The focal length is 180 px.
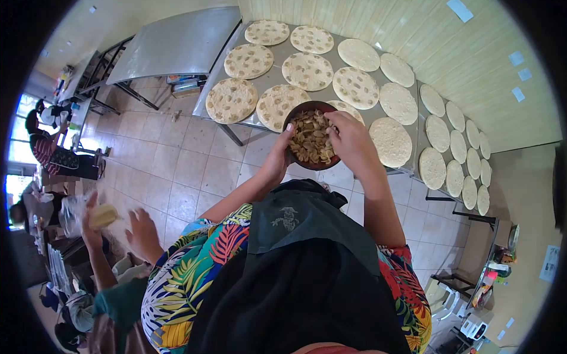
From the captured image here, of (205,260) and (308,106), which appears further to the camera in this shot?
(308,106)

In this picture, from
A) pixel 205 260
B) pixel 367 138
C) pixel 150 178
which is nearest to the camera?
pixel 205 260

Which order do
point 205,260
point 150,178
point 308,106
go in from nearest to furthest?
point 205,260 → point 308,106 → point 150,178

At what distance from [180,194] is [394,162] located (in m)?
1.500

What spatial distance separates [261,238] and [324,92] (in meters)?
0.630

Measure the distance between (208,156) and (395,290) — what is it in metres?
1.464

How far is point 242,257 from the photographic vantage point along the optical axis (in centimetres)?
19.1

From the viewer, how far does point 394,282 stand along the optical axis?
178mm

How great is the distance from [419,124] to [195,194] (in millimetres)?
1596

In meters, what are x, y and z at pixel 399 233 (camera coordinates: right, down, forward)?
(0.233, 0.111, 0.303)

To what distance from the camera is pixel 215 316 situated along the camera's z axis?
0.119 meters

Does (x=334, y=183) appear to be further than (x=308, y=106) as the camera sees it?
Yes

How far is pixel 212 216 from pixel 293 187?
0.763 ft

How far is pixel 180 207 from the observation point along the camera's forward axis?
53.52 inches

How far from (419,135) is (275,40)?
801 mm

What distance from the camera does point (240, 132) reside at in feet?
4.447

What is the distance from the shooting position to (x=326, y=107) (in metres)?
0.369

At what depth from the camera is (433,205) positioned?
1.307 meters

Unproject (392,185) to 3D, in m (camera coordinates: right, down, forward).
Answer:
(0.895, 0.060, 1.310)

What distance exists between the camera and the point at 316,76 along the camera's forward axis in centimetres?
63.2

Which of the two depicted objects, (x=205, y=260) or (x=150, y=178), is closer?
(x=205, y=260)

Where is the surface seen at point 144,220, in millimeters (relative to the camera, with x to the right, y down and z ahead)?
(-358, 106, 358)

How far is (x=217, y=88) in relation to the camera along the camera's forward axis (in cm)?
61.5
